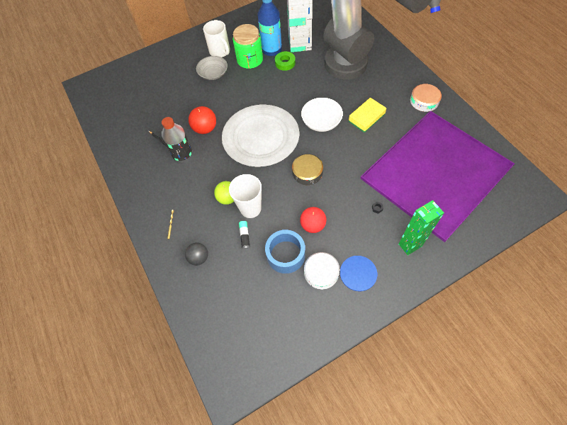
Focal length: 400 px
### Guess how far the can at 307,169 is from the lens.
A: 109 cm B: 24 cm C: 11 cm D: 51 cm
A

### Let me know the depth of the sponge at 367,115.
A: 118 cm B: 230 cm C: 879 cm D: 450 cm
A

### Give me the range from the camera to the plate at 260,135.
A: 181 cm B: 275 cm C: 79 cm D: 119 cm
D

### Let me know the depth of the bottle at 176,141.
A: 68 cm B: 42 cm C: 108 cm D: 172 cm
C

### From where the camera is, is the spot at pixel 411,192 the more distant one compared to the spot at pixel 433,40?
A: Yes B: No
B

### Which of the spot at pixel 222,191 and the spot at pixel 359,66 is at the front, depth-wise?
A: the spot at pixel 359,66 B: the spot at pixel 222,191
B

